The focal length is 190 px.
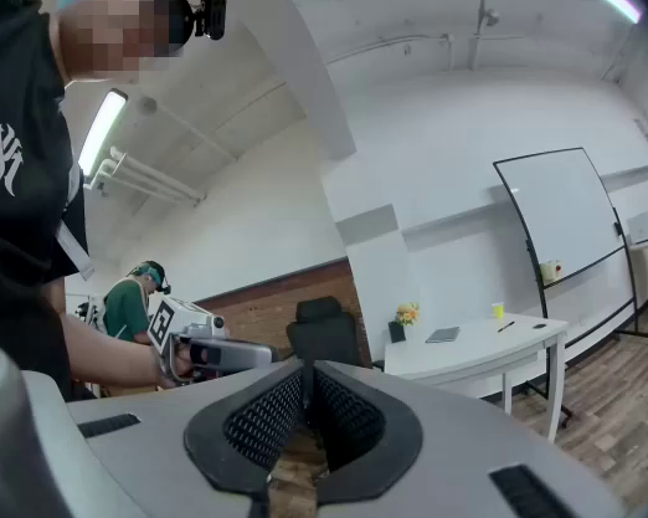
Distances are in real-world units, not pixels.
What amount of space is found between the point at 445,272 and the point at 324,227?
3.178 feet

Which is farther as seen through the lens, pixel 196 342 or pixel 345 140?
pixel 345 140

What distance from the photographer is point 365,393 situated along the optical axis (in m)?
0.063

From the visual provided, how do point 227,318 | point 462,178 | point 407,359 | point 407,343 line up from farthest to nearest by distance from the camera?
point 227,318 > point 462,178 > point 407,343 > point 407,359

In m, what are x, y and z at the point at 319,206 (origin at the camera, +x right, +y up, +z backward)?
(-0.033, 0.436, -1.526)

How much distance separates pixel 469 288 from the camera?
45.72 inches

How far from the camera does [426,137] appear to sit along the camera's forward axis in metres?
1.316

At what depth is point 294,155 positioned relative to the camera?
1726mm

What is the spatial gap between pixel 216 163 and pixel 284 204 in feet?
4.150

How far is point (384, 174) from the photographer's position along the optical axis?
135.1 cm

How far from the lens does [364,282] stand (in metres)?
1.244

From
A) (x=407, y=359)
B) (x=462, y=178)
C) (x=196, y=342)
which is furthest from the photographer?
(x=462, y=178)

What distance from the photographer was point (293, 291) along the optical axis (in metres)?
1.599

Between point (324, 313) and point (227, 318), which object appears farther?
point (227, 318)

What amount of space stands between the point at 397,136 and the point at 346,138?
0.536 meters

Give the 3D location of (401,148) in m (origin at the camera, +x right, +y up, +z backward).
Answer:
(0.637, 0.896, -1.355)

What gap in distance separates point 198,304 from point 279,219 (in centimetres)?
145.5

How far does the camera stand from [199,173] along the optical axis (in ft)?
6.634

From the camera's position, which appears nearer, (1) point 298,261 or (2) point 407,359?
(2) point 407,359

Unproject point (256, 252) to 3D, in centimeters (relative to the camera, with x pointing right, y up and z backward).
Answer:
(-62.0, 6.1, -163.6)

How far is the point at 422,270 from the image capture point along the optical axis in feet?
4.242

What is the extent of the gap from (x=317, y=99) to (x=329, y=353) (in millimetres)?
1555

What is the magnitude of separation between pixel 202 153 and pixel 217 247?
118.2 cm
